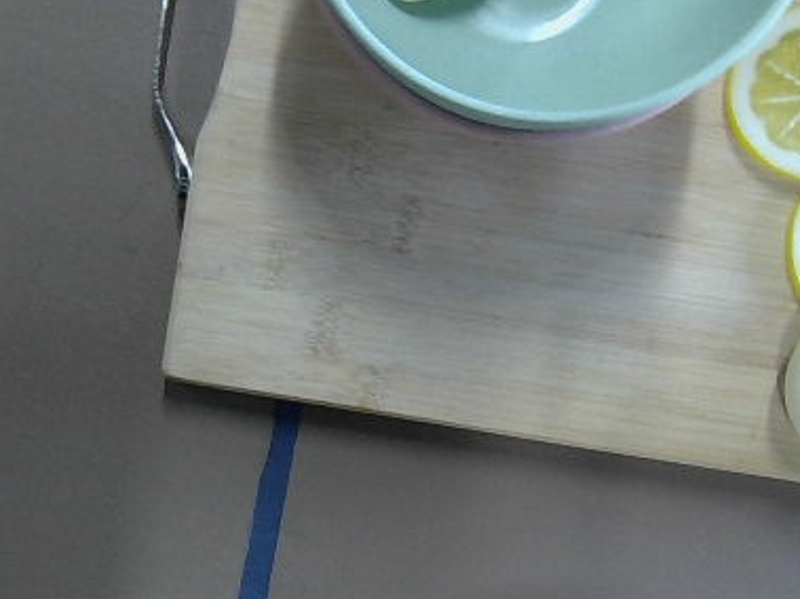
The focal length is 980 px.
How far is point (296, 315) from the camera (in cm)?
32.3
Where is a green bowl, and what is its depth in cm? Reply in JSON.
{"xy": [619, 9], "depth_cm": 29.4}
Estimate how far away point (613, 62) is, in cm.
28.2
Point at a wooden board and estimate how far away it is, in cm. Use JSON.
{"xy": [393, 258], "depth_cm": 32.3}
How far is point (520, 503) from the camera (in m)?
0.336
